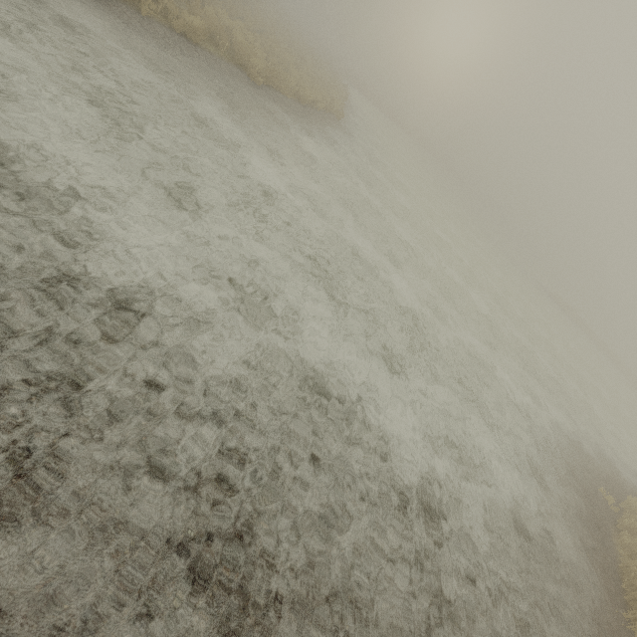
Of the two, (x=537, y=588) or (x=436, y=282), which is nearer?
(x=537, y=588)

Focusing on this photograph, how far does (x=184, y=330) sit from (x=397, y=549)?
3.96 m

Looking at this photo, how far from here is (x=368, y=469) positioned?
464 cm

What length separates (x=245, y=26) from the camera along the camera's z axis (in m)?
15.6

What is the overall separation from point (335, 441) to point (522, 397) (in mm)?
9156

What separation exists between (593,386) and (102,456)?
27.9 metres

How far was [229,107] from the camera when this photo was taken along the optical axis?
31.0 ft

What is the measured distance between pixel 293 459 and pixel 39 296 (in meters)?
3.31

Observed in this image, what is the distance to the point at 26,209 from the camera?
3.72 m

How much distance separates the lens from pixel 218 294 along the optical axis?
484cm

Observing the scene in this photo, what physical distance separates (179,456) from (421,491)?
3806 mm

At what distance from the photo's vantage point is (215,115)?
335 inches

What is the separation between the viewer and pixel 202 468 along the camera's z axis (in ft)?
10.7

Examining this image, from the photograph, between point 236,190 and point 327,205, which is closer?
point 236,190

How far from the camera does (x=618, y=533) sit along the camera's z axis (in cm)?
882

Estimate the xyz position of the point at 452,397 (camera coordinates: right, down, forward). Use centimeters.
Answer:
(322, 190, 766)

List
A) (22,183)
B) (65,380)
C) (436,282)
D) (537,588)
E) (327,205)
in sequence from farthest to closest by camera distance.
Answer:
(436,282) > (327,205) > (537,588) > (22,183) > (65,380)

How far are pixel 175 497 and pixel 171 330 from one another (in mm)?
1882

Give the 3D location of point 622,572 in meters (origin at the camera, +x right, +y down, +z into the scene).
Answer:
(7.23, 6.04, 7.57)

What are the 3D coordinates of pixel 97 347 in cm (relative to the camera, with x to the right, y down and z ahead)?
(-231, 31, 332)

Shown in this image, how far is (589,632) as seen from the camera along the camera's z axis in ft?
18.1

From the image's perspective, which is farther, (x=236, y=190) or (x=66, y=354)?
(x=236, y=190)

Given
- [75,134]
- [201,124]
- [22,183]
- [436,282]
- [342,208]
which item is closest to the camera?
[22,183]
